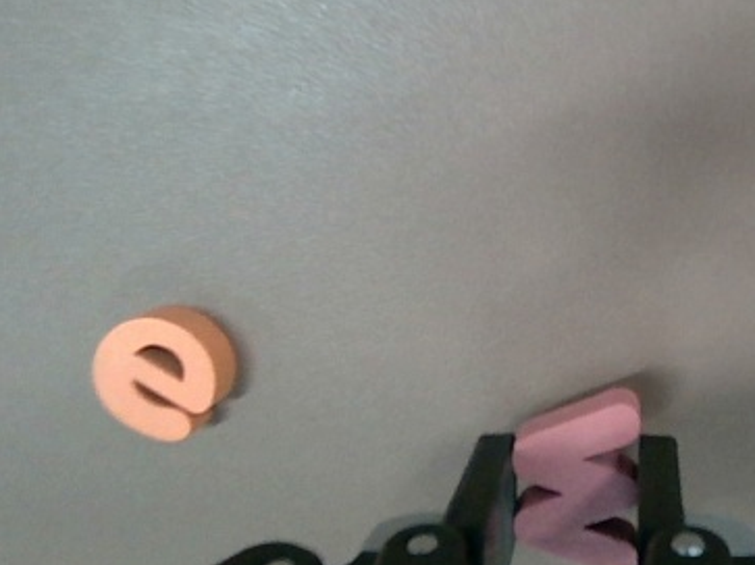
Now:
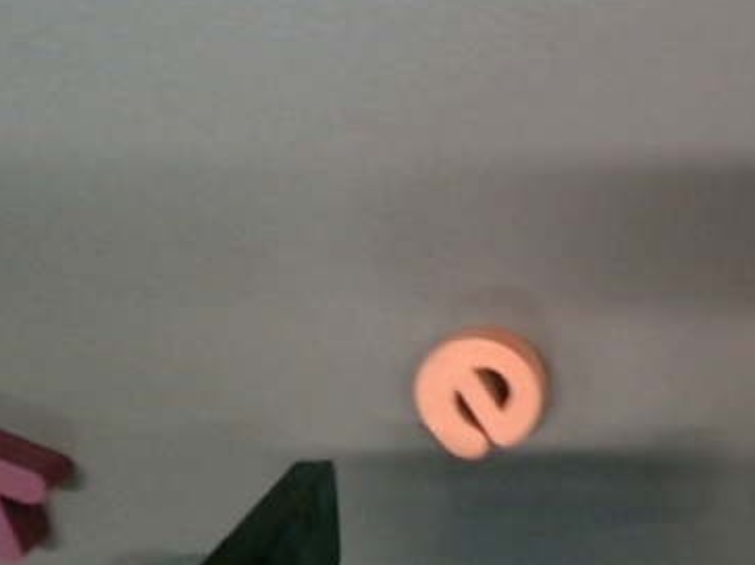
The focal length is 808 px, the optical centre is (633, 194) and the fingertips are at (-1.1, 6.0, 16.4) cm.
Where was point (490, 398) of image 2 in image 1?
[167, 372]
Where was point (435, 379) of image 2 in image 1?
[107, 375]
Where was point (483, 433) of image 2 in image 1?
[177, 407]
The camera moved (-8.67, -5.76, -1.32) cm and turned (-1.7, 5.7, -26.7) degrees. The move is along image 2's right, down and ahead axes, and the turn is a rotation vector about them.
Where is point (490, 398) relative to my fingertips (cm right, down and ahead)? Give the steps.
Match in image 1: (167, 372)
Lens distortion: small
Without the rotation = (167, 372) rotated by (1.7, -5.7, 26.7) degrees = (29, 97)
Parallax in x = 29 - 490 = -461 px
Pixels from centre = 29 - 633 = -604 px
Depth = (focal length · move right - pixels from centre · move ahead) / parallax = (808 · (-8.67) - (-604) · (-1.32)) / (-461) = (-7005.36 - 797.28) / (-461) = -7802.64 / (-461) = 16.9 cm
Right of the camera = (x - centre x) · depth / focal length = (490 - 633) · 16.9 / 808 = -3.0 cm
Down from the camera = (y - centre y) · depth / focal length = (398 - 194) · 16.9 / 808 = 4.3 cm
Offset = (right, down, depth) - fingertips = (-3.0, 4.3, 16.9) - (-1.1, 6.0, 16.4) = (-1.9, -1.7, 0.5) cm
Is that point where the fingertips would close? maybe
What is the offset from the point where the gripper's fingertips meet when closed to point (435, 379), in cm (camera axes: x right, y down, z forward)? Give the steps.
Match in image 1: (107, 375)
Lens distortion: small
Without the rotation = (107, 375) rotated by (1.7, -5.7, 26.7) degrees = (-35, 70)
Parallax in x = -35 - 435 = -470 px
Pixels from centre = -35 - 633 = -668 px
Depth = (focal length · move right - pixels from centre · move ahead) / parallax = (808 · (-8.67) - (-668) · (-1.32)) / (-470) = (-7005.36 - 881.76) / (-470) = -7887.12 / (-470) = 16.8 cm
Right of the camera = (x - centre x) · depth / focal length = (435 - 633) · 16.8 / 808 = -4.1 cm
Down from the camera = (y - centre y) · depth / focal length = (379 - 194) · 16.8 / 808 = 3.8 cm
Offset = (right, down, depth) - fingertips = (-4.1, 3.8, 16.8) - (-1.1, 6.0, 16.4) = (-3.0, -2.2, 0.4) cm
Is that point where the fingertips would close? no
